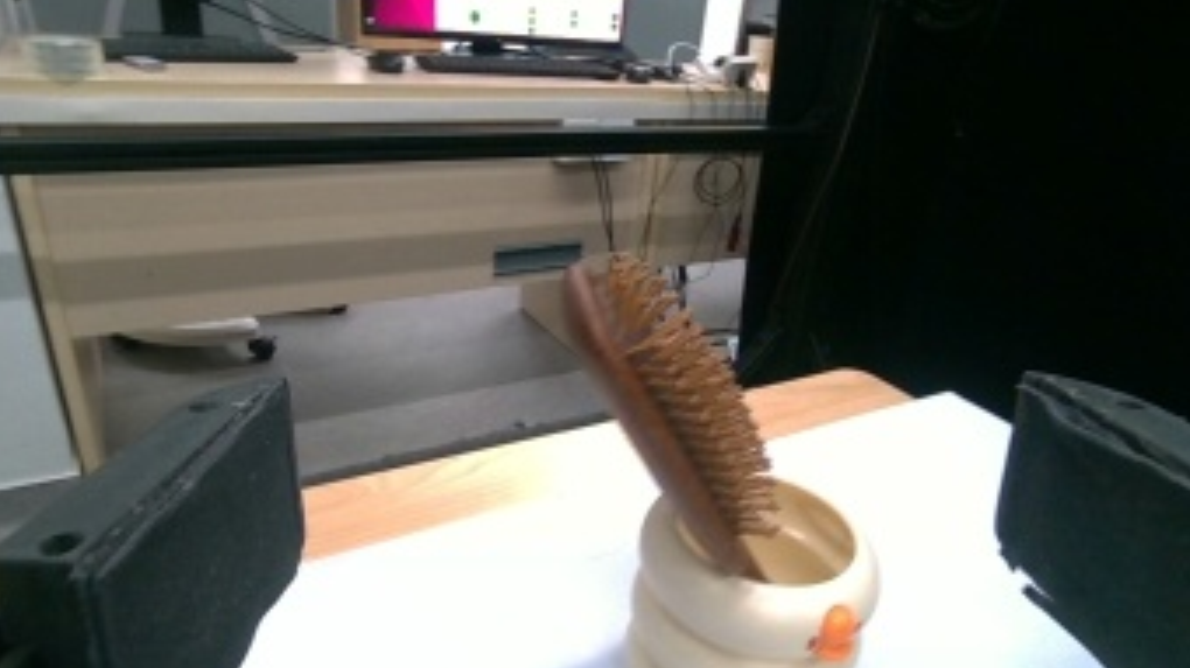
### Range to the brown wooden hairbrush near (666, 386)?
Approx. 9.9 inches.

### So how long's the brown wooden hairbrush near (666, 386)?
Approx. 4.6 inches.

